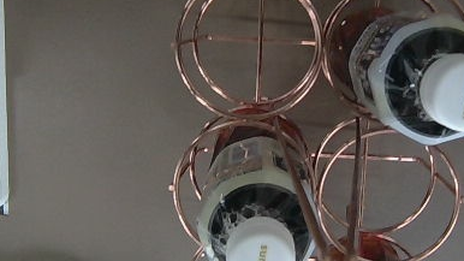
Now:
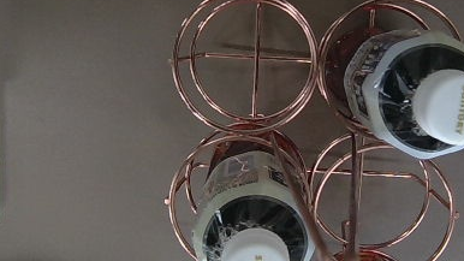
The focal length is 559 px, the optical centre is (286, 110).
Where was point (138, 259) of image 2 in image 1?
[145, 249]
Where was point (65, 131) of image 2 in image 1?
[73, 126]
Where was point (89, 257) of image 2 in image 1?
[97, 248]
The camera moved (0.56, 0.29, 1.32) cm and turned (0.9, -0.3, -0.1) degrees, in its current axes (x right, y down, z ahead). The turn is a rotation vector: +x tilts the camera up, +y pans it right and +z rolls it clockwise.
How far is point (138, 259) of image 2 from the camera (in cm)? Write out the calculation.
Same point in image 1: (145, 249)
Lens distortion: small
Corrected for the turn = (145, 249) rotated by (-0.9, 0.3, 0.1) degrees = (147, 258)
Parallax in x = 147 - 138 = 9 px, too small to triangulate
Depth ≈ 51.3 cm
